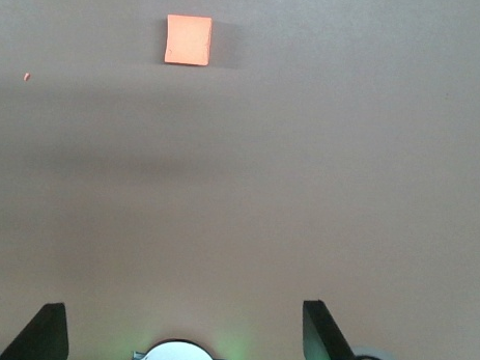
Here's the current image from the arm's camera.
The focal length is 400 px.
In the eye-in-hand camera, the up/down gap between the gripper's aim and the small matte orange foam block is 189 mm up.
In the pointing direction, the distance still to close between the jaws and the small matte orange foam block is 406 mm.
